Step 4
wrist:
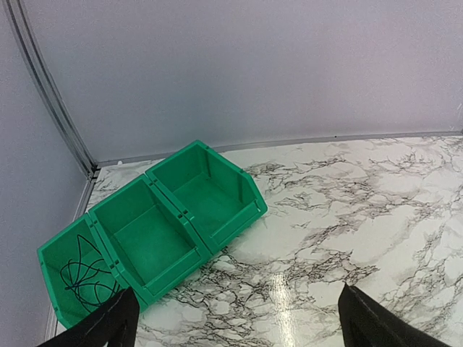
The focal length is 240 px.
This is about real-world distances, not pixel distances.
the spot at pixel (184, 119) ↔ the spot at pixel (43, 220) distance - 15.0 inches
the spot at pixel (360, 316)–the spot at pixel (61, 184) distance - 23.8 inches
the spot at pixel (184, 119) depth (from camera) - 20.4 inches
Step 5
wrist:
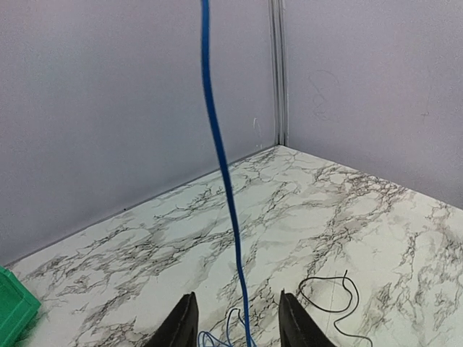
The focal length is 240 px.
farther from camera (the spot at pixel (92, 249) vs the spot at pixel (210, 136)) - the spot at pixel (210, 136)
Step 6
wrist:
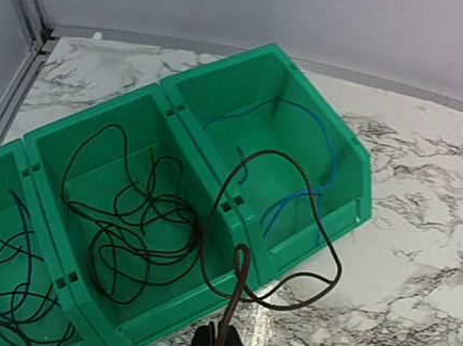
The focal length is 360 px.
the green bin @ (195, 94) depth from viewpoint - 12.5 inches
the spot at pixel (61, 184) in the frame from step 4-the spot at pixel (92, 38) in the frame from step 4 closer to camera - the spot at pixel (92, 38) in the frame from step 4
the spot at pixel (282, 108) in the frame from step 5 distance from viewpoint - 30.2 inches
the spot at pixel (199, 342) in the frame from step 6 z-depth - 3.2 inches
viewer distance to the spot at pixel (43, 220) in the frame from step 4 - 15.5 inches
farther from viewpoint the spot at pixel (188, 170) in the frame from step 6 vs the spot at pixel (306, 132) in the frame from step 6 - the spot at pixel (306, 132) in the frame from step 6
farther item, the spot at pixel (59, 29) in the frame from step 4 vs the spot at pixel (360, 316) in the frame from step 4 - the spot at pixel (59, 29) in the frame from step 4
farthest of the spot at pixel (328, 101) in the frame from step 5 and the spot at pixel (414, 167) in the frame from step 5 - the spot at pixel (328, 101) in the frame from step 5
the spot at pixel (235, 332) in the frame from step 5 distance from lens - 10.1 inches
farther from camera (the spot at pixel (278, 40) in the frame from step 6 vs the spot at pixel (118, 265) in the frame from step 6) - the spot at pixel (278, 40) in the frame from step 6
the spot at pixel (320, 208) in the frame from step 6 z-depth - 13.2 inches
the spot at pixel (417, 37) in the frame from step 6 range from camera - 15.0 inches
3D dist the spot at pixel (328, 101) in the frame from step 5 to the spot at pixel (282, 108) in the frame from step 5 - 6.8 inches
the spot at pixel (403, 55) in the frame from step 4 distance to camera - 16.2 inches
